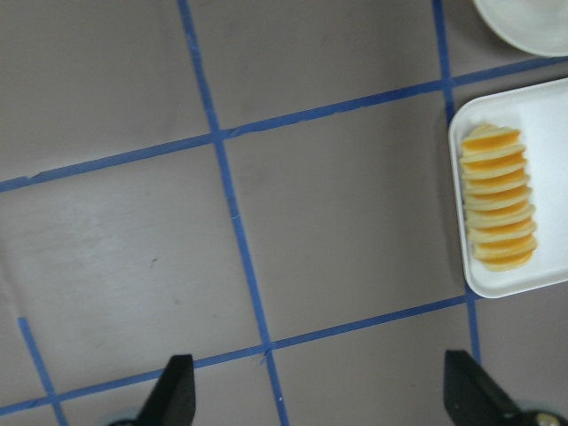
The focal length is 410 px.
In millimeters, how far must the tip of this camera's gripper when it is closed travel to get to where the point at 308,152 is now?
291

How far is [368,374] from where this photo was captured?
487mm

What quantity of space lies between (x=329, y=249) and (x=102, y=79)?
0.934 feet

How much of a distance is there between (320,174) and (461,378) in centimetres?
31.5

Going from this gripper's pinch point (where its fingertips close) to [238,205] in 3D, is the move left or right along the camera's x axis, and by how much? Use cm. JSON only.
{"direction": "left", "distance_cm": 6.1}

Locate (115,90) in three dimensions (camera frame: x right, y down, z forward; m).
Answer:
(-0.164, -0.119, 0.398)

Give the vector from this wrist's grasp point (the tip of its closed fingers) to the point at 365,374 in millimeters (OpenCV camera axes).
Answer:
(82, 132, 326)

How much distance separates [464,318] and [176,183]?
36.0cm

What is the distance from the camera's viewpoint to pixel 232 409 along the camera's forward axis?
48.3 cm

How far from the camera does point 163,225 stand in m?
0.430

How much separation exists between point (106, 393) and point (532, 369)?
50.8 centimetres

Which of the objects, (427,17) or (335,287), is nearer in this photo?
(427,17)

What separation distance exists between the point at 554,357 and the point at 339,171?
0.357 metres

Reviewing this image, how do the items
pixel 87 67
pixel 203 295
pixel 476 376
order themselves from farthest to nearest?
1. pixel 203 295
2. pixel 87 67
3. pixel 476 376

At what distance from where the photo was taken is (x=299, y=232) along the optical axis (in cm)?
44.3

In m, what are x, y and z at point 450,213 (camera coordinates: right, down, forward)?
(0.180, 0.000, 0.452)

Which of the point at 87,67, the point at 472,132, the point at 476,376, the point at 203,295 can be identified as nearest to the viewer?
the point at 476,376

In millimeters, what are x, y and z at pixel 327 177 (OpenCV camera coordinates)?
(43, -37, 432)

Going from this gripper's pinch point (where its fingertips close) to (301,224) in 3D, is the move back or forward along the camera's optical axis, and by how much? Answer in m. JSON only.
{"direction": "forward", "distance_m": 0.281}

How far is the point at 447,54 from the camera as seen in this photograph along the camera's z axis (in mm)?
414

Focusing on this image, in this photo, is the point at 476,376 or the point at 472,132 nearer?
the point at 476,376

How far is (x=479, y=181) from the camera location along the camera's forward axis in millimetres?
408

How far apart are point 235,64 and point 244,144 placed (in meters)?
0.077

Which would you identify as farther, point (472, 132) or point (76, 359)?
point (76, 359)

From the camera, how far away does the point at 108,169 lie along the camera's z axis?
1.355ft

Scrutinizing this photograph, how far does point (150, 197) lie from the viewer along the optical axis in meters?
0.422

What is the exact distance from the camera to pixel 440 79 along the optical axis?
41.9 cm
